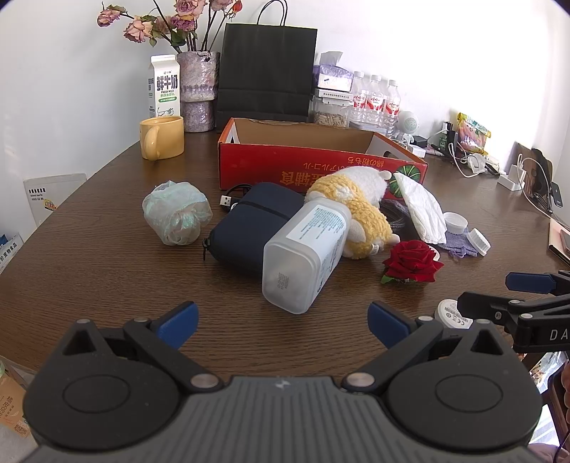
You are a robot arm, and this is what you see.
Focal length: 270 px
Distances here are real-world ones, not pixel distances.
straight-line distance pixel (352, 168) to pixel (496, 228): 0.337 m.
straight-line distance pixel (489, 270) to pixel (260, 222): 0.302 m.
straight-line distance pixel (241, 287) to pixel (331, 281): 0.082 m.
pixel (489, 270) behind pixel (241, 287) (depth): 0.051 m.
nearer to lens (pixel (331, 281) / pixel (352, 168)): Pixel (331, 281).
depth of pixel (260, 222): 0.251 m.
